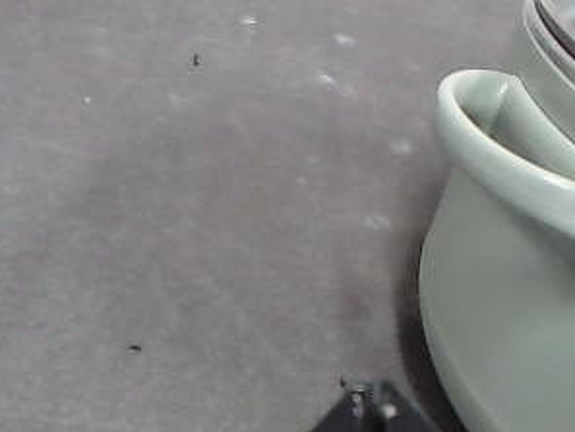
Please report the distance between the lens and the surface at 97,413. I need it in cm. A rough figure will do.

28 centimeters.

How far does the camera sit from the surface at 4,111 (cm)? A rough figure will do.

42 centimeters or so.

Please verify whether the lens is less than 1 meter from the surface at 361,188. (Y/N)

Y.

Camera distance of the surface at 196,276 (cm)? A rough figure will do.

Around 34 centimeters.

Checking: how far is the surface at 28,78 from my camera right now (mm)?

The depth is 449 millimeters.

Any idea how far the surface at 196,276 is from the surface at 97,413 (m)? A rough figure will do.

About 0.08 meters.

